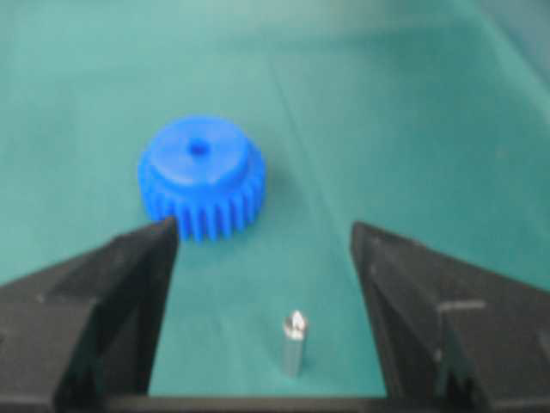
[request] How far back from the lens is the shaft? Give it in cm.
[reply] 26.5 cm
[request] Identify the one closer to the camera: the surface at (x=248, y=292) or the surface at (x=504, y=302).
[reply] The surface at (x=504, y=302)
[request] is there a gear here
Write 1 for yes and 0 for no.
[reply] 1
